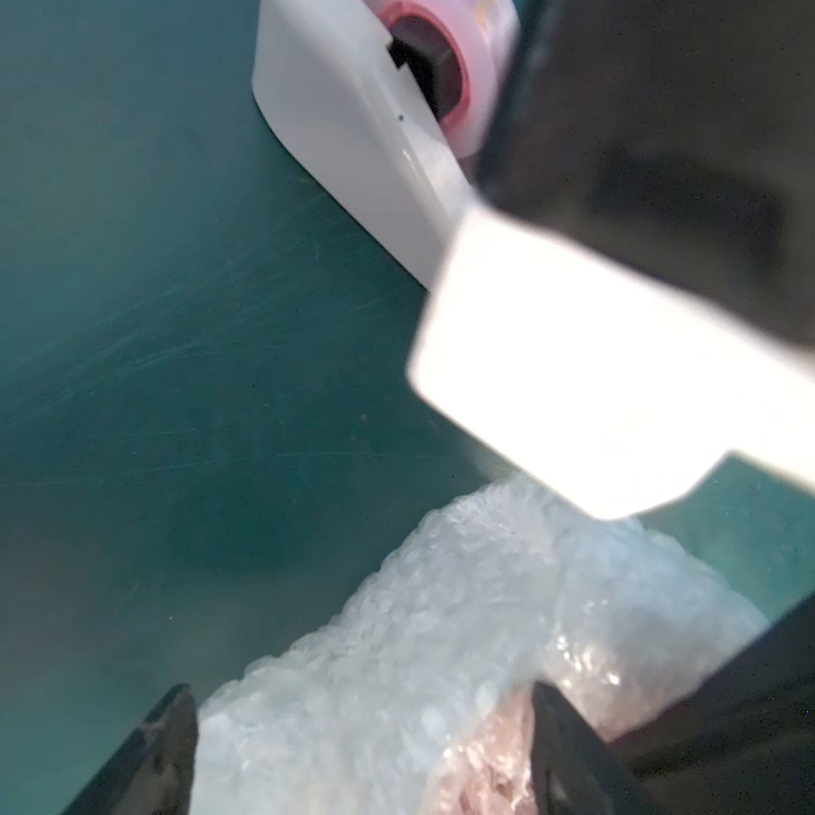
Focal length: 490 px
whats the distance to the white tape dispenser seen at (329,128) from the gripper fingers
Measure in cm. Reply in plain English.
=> The straight-line distance between the gripper tips and the white tape dispenser seen at (329,128) is 12.9 centimeters.
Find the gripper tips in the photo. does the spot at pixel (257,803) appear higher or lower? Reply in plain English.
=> The spot at pixel (257,803) is lower in the photo.
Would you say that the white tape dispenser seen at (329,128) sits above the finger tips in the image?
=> Yes.
